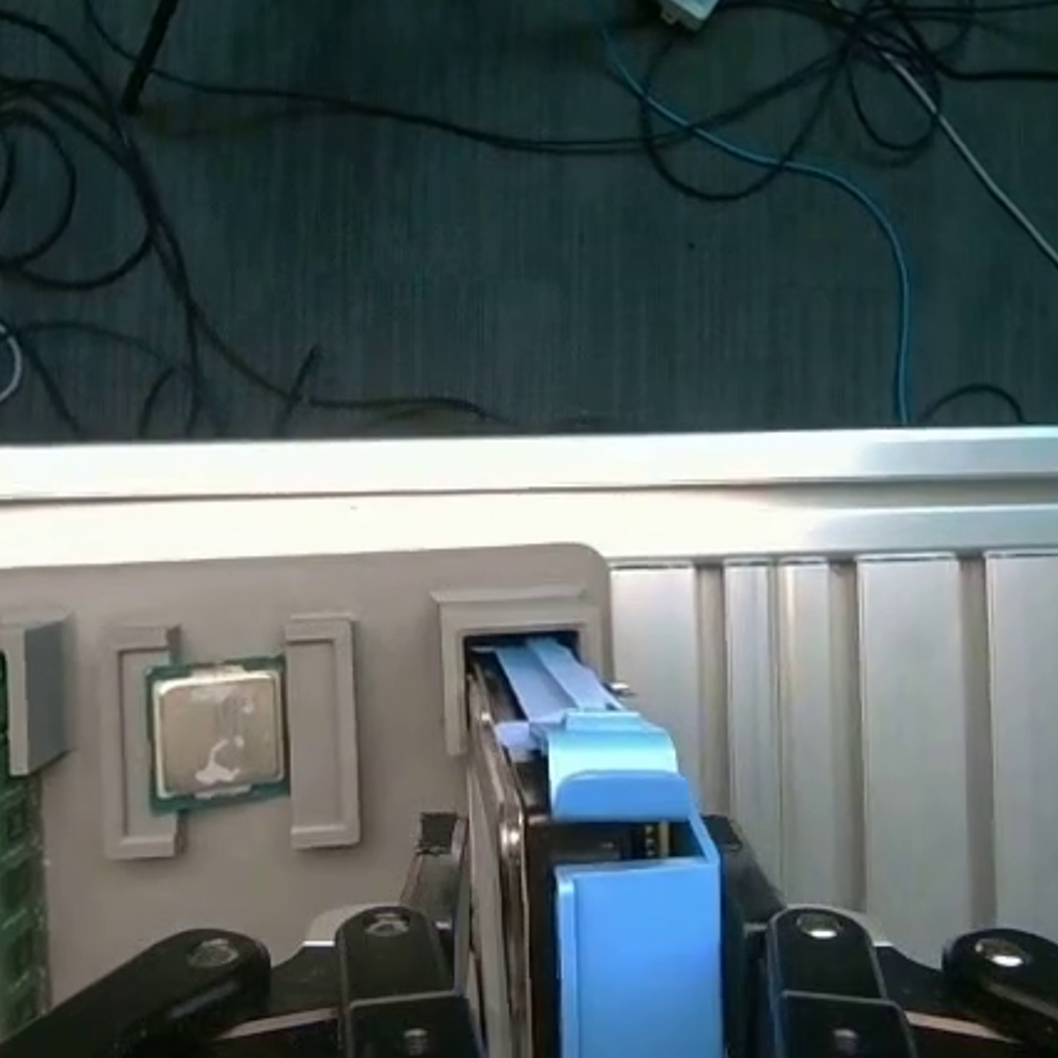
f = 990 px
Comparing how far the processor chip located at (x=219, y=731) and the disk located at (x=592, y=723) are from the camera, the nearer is the disk.
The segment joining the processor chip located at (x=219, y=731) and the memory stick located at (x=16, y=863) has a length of two inches.
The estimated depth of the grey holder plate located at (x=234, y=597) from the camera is ten inches.
